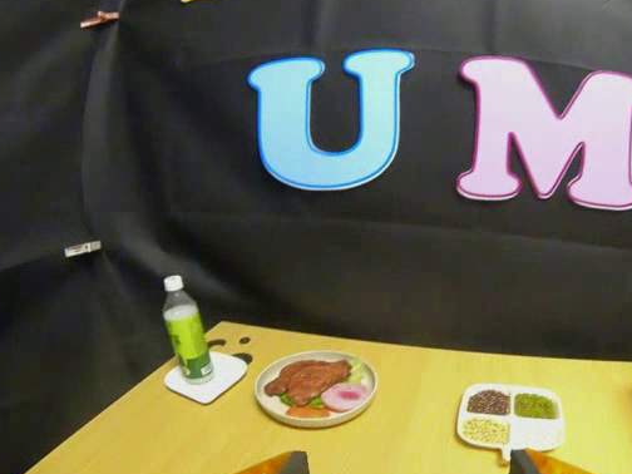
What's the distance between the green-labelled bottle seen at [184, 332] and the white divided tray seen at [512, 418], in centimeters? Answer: Roughly 54.5 centimeters.
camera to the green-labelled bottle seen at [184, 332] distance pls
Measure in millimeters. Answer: Depth: 662 millimeters.
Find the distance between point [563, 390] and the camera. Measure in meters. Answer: Approximately 0.551 meters.
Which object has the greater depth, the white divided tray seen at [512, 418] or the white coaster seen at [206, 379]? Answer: It would be the white coaster.
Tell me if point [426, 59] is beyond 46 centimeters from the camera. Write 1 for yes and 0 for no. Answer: 1
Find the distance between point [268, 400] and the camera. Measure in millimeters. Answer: Maybe 613 millimeters.
